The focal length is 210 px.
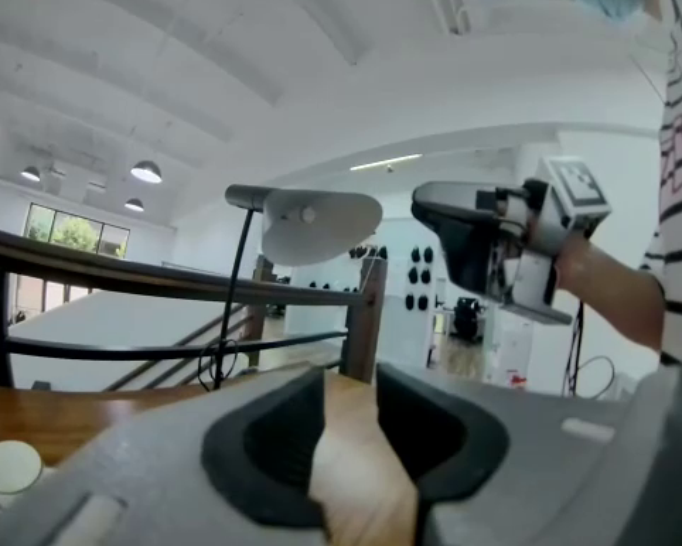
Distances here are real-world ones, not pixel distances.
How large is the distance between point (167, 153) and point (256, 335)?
15.289 ft

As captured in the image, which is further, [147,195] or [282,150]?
[147,195]

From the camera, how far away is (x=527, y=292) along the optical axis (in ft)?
0.466

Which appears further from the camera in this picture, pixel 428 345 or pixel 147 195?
pixel 147 195

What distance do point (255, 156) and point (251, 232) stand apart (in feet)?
4.104

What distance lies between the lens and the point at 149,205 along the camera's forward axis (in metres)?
4.832

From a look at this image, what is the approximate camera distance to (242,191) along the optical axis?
35.3 centimetres

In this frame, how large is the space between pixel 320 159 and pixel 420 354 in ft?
10.551

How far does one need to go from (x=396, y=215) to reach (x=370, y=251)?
2.692 feet

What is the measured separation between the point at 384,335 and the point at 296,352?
1531 millimetres

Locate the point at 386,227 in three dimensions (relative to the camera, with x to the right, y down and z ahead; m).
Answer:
(0.873, -0.869, 3.924)

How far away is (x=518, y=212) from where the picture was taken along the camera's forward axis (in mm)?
150

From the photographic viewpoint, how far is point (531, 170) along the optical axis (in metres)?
1.885

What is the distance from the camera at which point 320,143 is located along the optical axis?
201.9cm

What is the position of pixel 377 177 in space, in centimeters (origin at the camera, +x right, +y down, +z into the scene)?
(72.8, -192.2, 401.8)

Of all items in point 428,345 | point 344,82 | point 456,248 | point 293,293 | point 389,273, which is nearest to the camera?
point 456,248

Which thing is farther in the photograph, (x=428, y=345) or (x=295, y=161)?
(x=428, y=345)

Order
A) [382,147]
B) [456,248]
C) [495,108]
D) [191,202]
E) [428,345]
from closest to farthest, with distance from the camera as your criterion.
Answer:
[456,248], [495,108], [382,147], [428,345], [191,202]

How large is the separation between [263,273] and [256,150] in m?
1.970

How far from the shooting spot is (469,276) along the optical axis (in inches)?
8.31

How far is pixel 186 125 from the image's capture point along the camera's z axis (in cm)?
297.2

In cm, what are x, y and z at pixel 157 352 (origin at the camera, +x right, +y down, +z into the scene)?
(-54.7, 24.7, 50.8)

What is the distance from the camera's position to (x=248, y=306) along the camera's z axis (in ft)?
7.925
